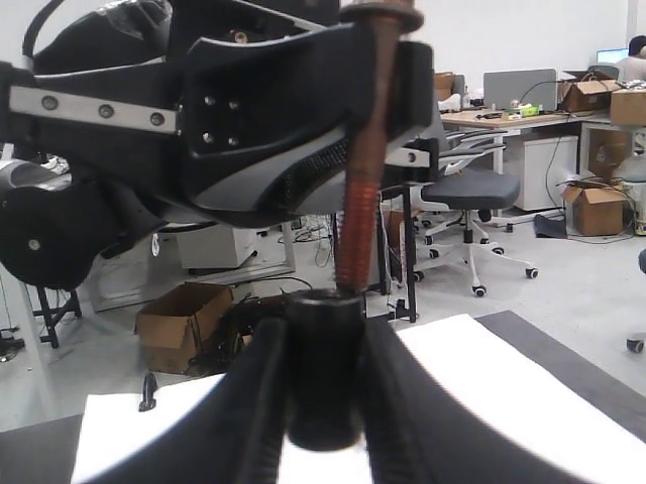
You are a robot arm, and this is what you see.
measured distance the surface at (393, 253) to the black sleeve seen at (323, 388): 258 centimetres
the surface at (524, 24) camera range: 451 centimetres
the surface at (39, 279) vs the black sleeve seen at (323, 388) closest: The black sleeve seen at (323, 388)
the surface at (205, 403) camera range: 8 centimetres
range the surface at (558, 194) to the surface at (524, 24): 185 centimetres
